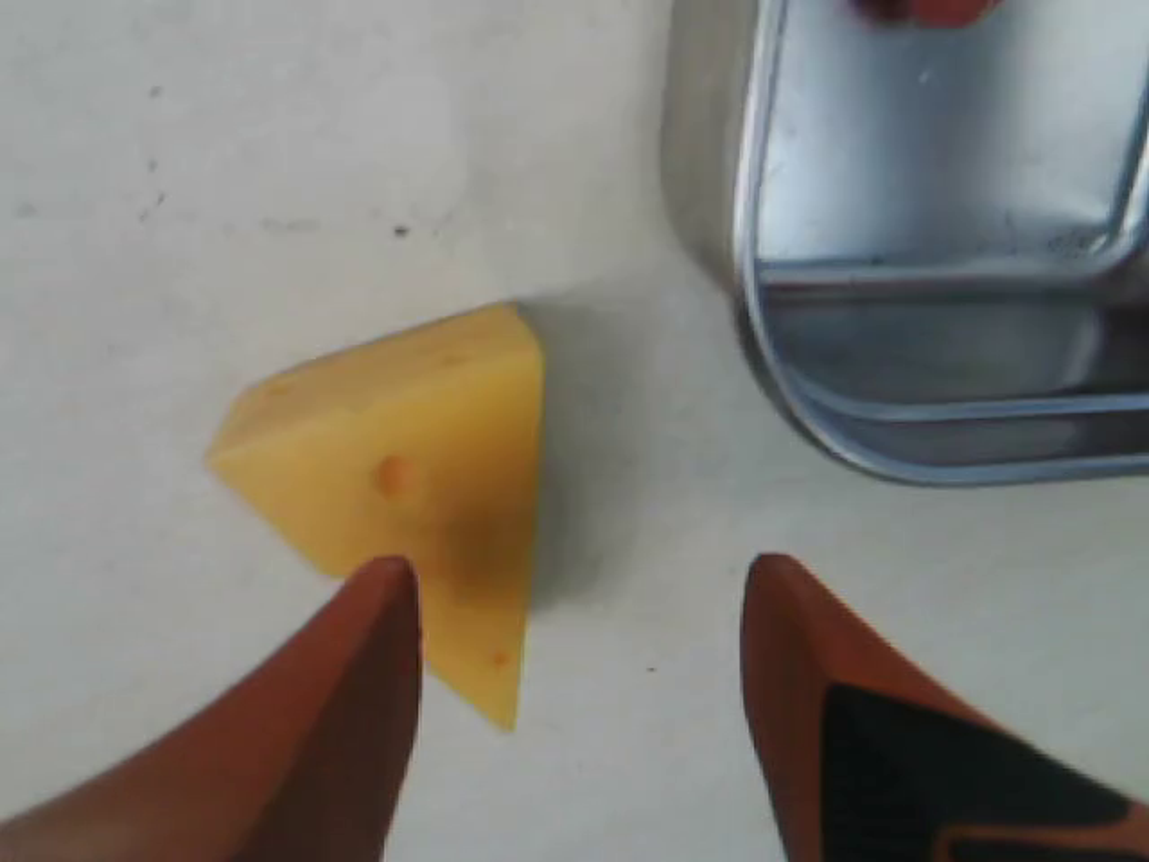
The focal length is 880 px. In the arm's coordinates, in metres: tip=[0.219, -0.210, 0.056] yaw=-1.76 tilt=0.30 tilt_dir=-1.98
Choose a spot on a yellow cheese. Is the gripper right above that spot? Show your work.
Yellow cheese: at (404, 474)
Where the gripper would land: (537, 528)
Offset right in the image: about -0.020 m
Offset up in the image: about 0.013 m
Image right, in the arm's axes = (cos(yaw), sin(yaw)) = (cos(-1.76), sin(-1.76)) = (-0.188, -0.982)
Image up, in the arm's axes = (-sin(yaw), cos(yaw)) = (0.982, -0.188)
Move = offset right * image right + offset up * image up = -0.020 * (-0.188, -0.982) + 0.013 * (0.982, -0.188) = (0.017, 0.017) m
New position = tip + move = (0.219, -0.210) + (0.017, 0.017) = (0.236, -0.193) m
Length of the move = sqrt(0.017^2 + 0.017^2) = 0.024 m
Lined up (within 0.02 m)? 0.024 >= 0.02, so no
